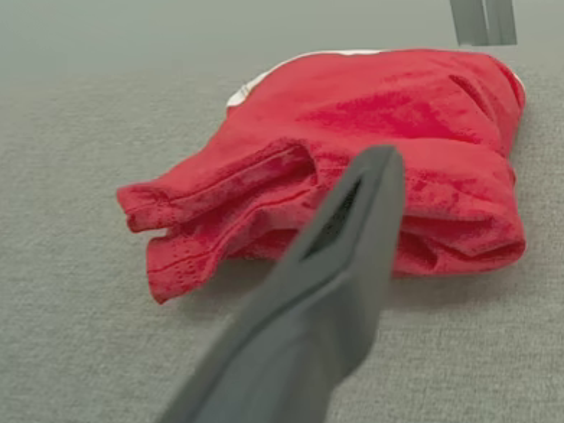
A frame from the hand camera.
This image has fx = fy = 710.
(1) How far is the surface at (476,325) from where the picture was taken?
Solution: 275 millimetres
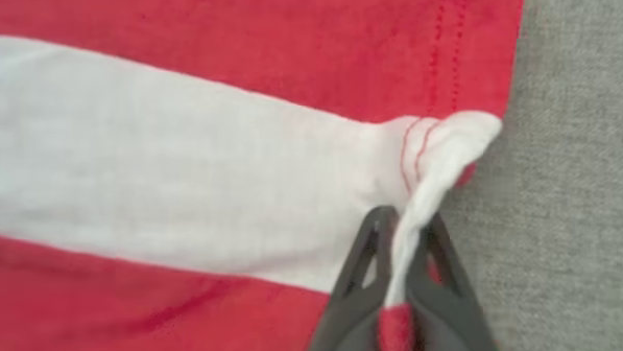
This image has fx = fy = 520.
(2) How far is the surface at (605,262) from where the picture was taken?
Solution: 93 millimetres
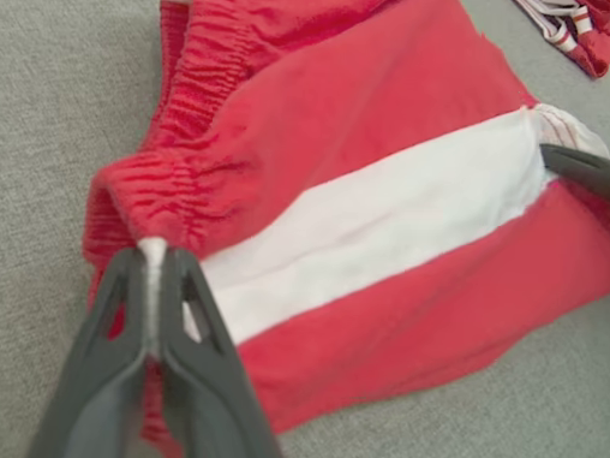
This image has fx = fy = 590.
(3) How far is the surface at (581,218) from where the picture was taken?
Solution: 327 millimetres
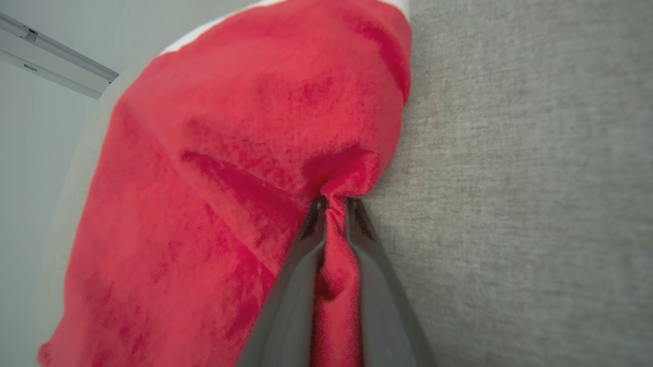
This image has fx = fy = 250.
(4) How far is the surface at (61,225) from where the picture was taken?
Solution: 284 millimetres
